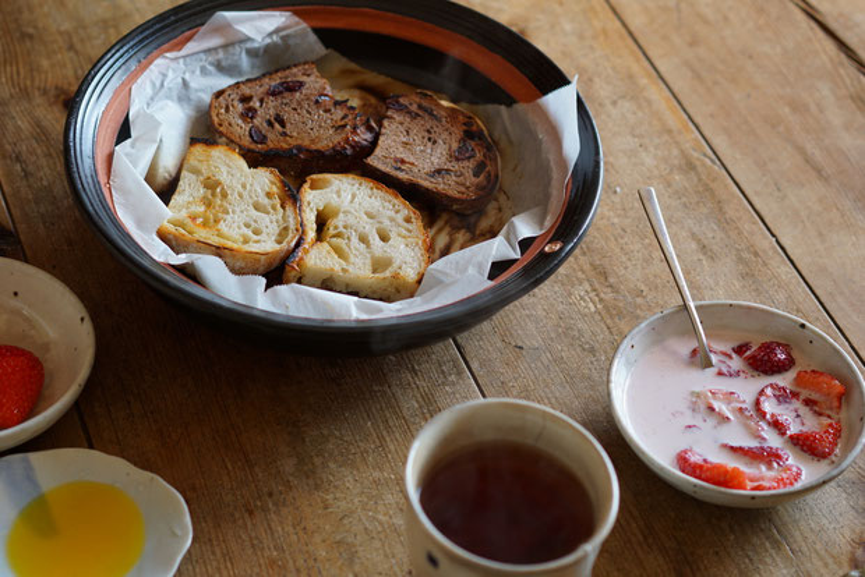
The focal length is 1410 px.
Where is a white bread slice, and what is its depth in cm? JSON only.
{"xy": [359, 239], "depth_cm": 71.8}
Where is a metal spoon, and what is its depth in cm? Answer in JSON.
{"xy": [675, 269], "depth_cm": 68.6}
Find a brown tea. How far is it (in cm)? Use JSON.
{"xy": [508, 503], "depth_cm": 57.0}
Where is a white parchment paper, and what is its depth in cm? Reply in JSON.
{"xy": [286, 45], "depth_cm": 79.2}
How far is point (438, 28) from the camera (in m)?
0.783
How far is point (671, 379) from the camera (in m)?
0.660
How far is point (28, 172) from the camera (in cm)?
76.7
